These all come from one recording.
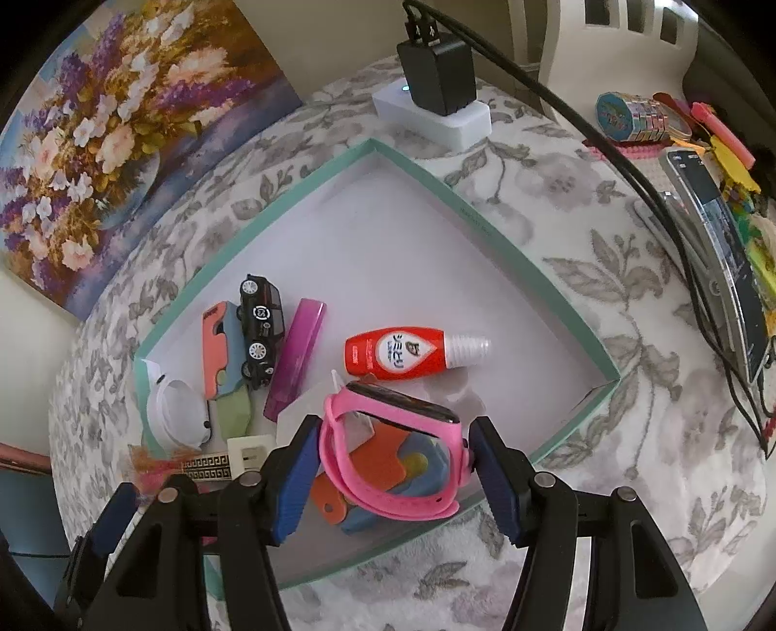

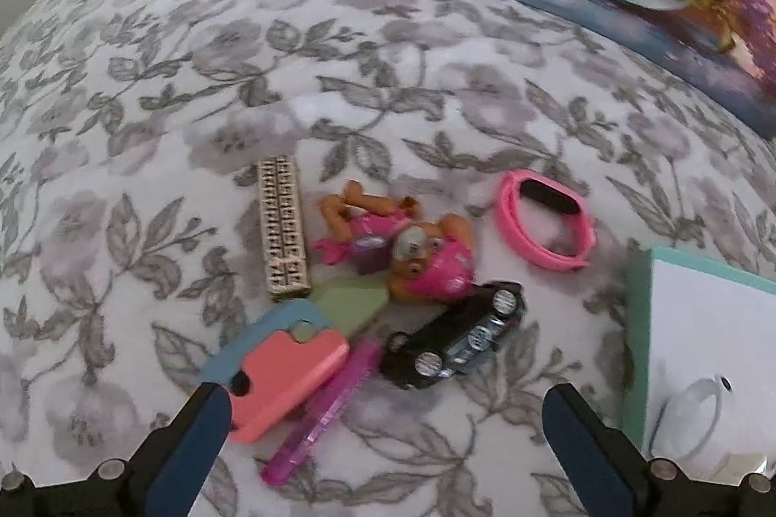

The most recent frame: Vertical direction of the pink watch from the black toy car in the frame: up
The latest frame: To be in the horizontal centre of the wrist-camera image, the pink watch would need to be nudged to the left.
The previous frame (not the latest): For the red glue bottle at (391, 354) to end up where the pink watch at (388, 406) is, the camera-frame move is 0.00 meters left, 0.02 meters down and 0.04 meters back.
